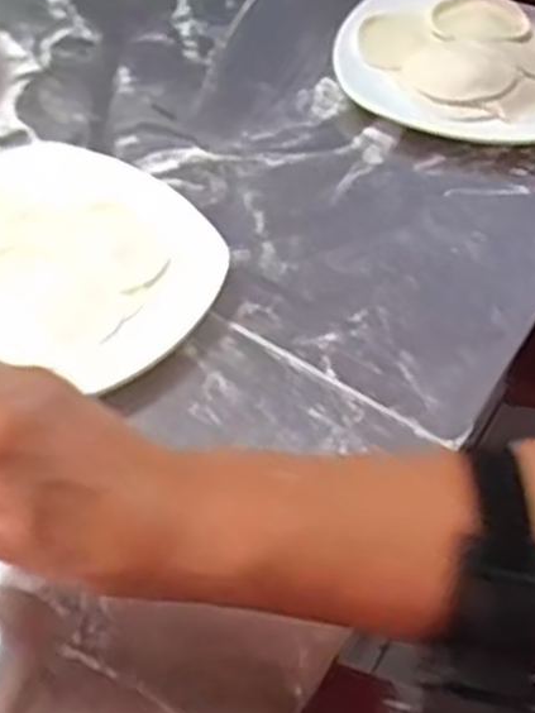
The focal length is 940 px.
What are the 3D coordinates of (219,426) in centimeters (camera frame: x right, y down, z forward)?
(-2.4, 3.4, 46.9)

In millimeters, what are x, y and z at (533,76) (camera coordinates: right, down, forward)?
(187, -197, 657)

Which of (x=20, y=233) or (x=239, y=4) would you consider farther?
(x=239, y=4)

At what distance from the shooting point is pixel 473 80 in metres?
0.639

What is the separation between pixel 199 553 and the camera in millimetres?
331

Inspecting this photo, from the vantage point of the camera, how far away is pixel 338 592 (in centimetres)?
33.2

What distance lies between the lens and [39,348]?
475 mm

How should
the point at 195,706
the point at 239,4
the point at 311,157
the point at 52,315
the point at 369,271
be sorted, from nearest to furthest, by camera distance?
1. the point at 195,706
2. the point at 52,315
3. the point at 369,271
4. the point at 311,157
5. the point at 239,4

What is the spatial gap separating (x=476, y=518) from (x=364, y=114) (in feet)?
1.210

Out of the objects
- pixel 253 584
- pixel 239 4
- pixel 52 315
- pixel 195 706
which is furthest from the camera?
pixel 239 4

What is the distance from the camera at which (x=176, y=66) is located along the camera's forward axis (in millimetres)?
667

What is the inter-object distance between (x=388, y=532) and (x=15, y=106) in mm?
419

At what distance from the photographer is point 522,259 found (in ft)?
1.861

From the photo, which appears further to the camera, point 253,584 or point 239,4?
point 239,4

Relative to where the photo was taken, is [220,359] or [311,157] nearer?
[220,359]

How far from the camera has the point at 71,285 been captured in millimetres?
505

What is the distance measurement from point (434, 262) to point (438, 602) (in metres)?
0.271

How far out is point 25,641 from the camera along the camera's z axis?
37.5 cm

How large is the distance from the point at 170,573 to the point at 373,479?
80mm

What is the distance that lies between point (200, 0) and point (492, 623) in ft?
1.818

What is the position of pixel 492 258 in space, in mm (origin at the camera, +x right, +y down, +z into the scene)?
(133, -59, 567)

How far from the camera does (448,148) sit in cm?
62.2
